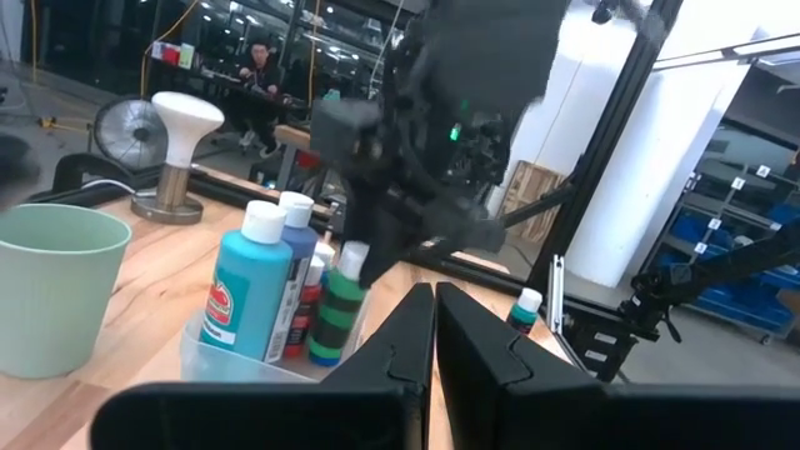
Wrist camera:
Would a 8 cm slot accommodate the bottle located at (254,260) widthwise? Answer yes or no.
Yes.
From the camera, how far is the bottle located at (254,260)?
27.1 cm.
